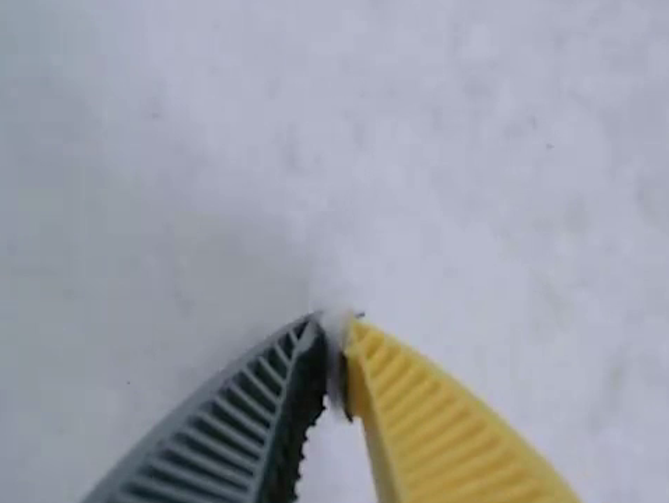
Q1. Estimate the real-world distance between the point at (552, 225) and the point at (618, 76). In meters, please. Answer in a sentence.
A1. The distance separating the point at (552, 225) and the point at (618, 76) is roughly 0.036 m.

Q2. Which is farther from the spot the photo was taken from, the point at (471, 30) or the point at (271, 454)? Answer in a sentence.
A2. As for the point at (471, 30) and the point at (271, 454), the farther away is the point at (471, 30).

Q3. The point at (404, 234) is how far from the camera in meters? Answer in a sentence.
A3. The distance from the camera to the point at (404, 234) comes out to 0.144 m.

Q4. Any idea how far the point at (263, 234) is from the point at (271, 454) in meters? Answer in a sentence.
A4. Taking depth into account, the point at (263, 234) and the point at (271, 454) are 0.065 m apart.

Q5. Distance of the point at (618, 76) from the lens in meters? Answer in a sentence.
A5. The estimated depth of the point at (618, 76) from the camera is 0.135 m.

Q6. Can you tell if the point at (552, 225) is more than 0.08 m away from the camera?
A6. Yes.

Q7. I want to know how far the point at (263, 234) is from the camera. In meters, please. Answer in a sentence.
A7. The distance from the camera to the point at (263, 234) comes out to 0.149 m.

